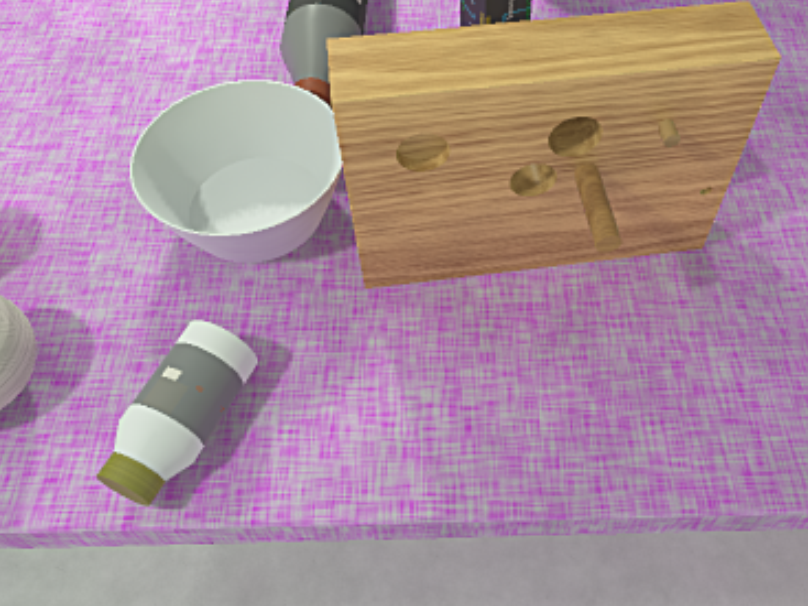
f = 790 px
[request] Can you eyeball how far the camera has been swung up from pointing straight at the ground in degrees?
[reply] 33
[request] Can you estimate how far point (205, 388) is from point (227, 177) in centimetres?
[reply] 18
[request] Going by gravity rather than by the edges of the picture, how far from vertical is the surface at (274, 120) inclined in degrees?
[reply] 21
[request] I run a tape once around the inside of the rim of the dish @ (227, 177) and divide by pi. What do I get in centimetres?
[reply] 13
